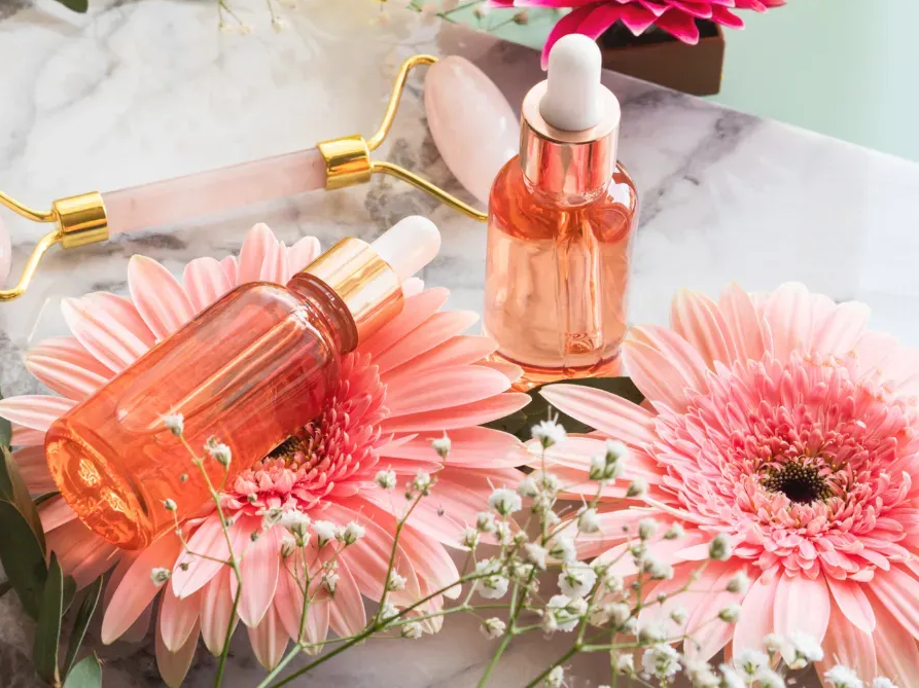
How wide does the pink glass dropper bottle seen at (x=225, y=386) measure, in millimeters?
about 30 millimeters
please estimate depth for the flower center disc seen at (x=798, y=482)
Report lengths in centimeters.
about 43.5 centimeters
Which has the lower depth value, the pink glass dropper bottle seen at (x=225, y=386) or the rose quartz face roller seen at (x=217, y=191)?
the pink glass dropper bottle
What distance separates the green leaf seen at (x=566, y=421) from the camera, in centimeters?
about 46.2 centimeters
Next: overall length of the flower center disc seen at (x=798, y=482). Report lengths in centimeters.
about 1.3 centimeters
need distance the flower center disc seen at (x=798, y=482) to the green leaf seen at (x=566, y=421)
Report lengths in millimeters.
about 54 millimeters
